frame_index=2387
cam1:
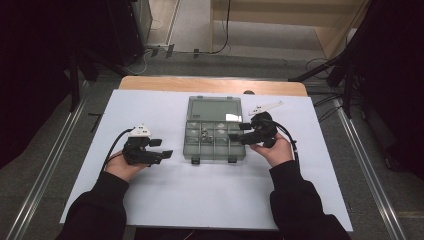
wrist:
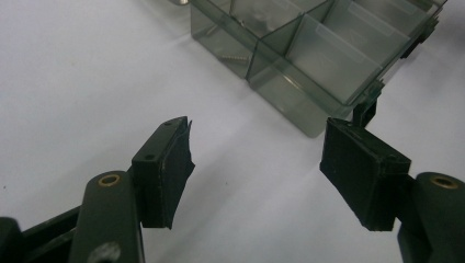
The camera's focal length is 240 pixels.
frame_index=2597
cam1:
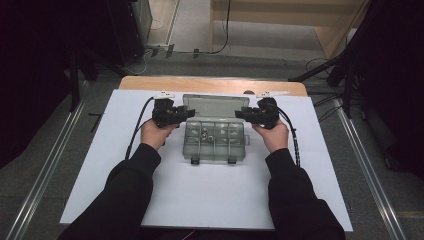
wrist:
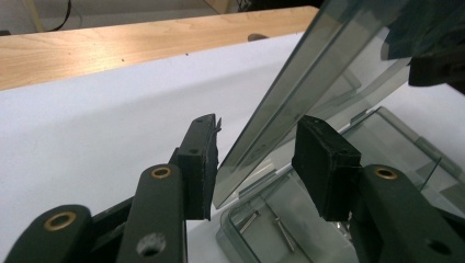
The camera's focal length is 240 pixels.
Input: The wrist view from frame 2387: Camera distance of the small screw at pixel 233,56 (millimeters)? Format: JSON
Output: {"value_mm": 169}
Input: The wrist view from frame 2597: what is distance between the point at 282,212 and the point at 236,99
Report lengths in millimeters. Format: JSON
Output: {"value_mm": 121}
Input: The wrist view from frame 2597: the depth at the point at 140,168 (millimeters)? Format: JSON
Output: {"value_mm": 169}
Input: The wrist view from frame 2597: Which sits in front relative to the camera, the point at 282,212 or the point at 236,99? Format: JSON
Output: {"value": "point at 282,212"}
